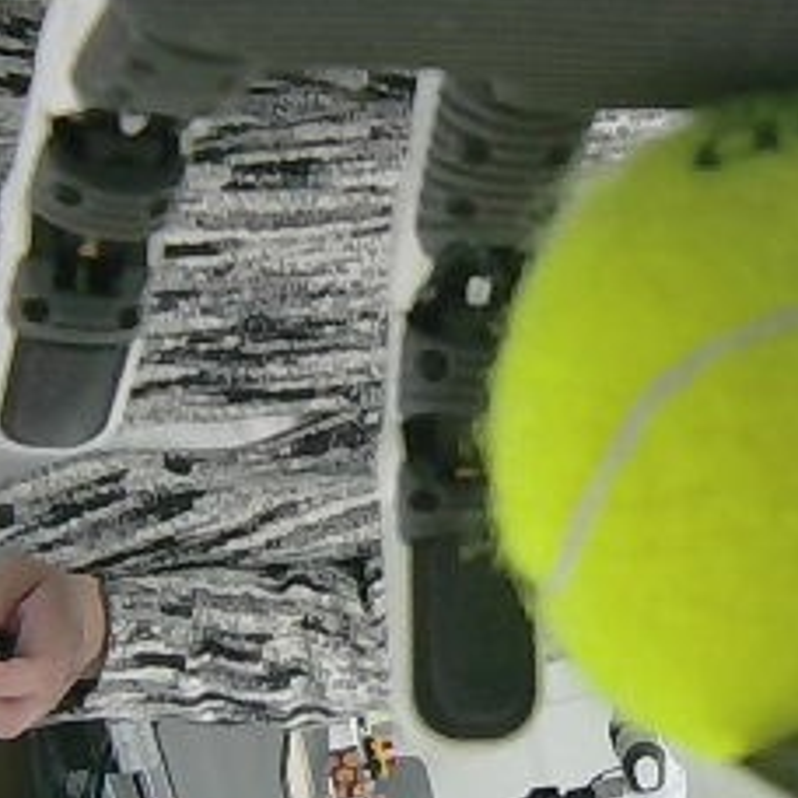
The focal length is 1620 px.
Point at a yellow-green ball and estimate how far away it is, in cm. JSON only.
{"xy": [757, 428], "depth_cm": 10.1}
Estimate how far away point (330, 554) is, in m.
1.106
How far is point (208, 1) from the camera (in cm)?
9.7
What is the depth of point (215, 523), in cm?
109.9
